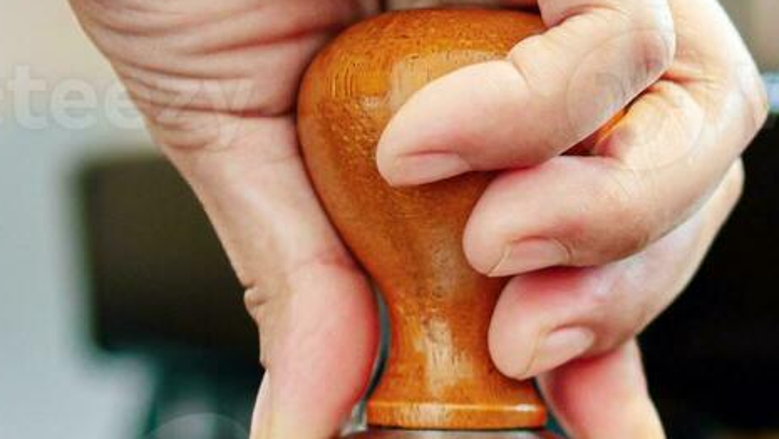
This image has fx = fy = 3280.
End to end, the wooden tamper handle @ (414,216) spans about 5.9 cm.
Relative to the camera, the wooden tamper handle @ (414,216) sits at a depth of 46.1 cm.
